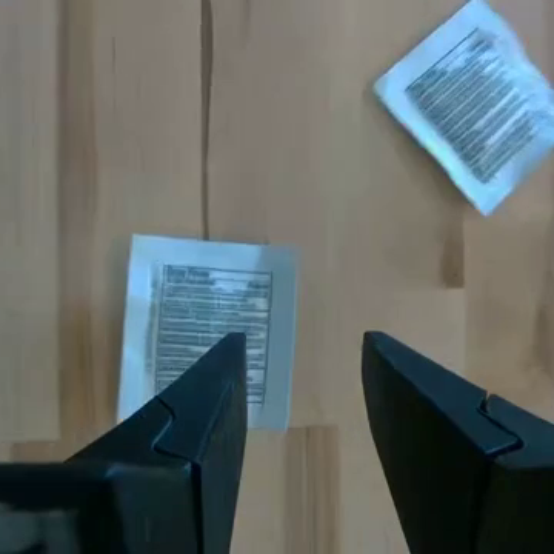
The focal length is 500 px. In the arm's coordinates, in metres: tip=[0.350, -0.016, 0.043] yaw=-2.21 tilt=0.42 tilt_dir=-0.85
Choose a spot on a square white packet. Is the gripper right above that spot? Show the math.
Square white packet: pixel (211, 325)
Going straight down, the gripper lands at: (287, 339)
Gap right in the picture ≈ -0.024 m
Gap up in the picture ≈ 0.004 m
Picture right, in the arm's axes = (cos(yaw), sin(yaw)) = (cos(-2.21), sin(-2.21)) = (-0.597, -0.803)
Picture up, in the arm's axes = (-sin(yaw), cos(yaw)) = (0.803, -0.597)
Move = gap right * picture right + gap up * picture up = -0.024 * (-0.597, -0.803) + 0.004 * (0.803, -0.597) = (0.018, 0.017) m
Target = tip + move = (0.350, -0.016) + (0.018, 0.017) = (0.368, 0.001) m
Length of the move = sqrt(0.018^2 + 0.017^2) = 0.025 m
Lined up (within 0.02 m)? 0.025 >= 0.02, so no
